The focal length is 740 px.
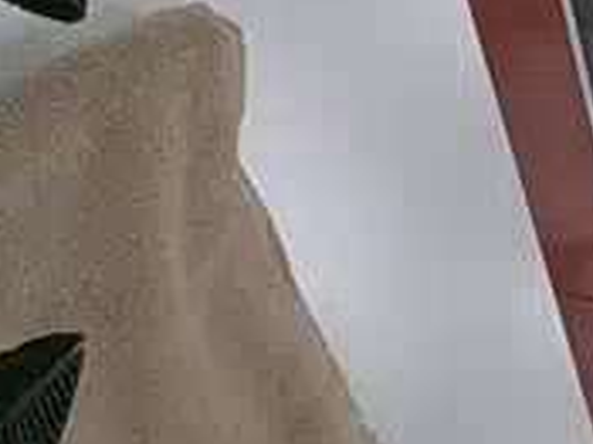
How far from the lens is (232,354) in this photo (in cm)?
34.6

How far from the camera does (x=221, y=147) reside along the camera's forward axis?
13.05 inches

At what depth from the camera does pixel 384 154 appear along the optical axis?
47.4 cm

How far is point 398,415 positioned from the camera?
491mm

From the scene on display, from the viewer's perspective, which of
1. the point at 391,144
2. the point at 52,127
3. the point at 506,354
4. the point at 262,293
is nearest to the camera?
the point at 52,127

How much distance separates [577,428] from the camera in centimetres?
72.9

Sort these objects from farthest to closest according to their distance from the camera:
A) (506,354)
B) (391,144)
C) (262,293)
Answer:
1. (506,354)
2. (391,144)
3. (262,293)

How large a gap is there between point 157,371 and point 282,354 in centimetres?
7.4

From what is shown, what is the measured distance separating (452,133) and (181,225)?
0.283 m

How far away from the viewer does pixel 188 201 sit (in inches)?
12.73

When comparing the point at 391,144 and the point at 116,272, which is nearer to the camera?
the point at 116,272

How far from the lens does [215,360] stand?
337mm

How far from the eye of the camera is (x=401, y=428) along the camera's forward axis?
1.619 feet

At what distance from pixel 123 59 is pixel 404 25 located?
0.251 metres

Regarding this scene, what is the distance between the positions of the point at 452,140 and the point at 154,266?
301 mm

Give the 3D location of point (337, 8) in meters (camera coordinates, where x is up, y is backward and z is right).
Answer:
(0.129, -0.434, 0.025)

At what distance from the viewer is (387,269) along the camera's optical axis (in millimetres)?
479

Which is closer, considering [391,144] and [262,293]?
[262,293]

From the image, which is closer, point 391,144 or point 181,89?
point 181,89

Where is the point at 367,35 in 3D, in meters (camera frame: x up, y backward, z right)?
(0.118, -0.456, 0.045)

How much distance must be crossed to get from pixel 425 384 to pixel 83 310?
11.64 inches

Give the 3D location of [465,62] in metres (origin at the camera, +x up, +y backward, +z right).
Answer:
(0.122, -0.548, 0.130)

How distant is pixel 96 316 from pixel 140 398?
0.041m
